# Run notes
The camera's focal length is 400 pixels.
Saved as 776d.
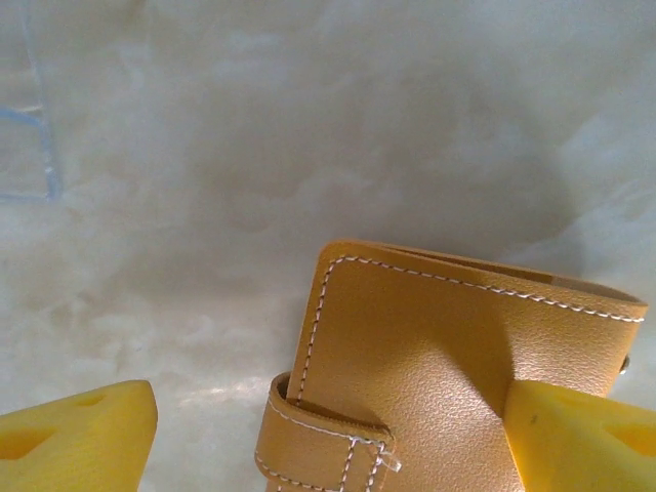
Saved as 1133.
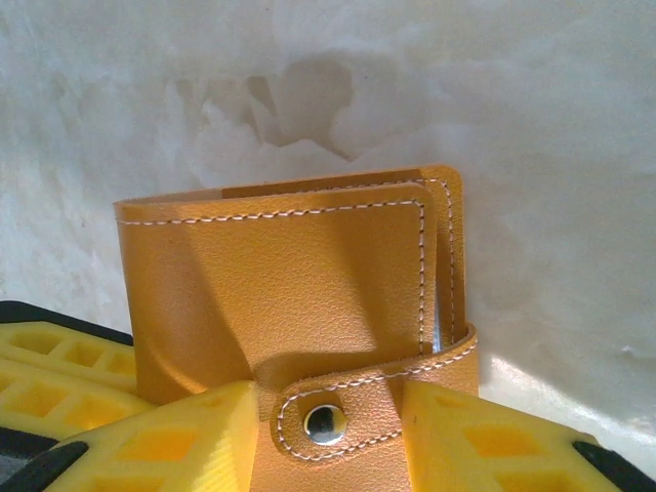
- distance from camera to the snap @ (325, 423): 8.9 cm
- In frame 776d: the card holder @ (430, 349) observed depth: 9.1 cm
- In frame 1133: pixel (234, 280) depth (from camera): 8.4 cm
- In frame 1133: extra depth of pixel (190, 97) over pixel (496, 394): 3.9 cm
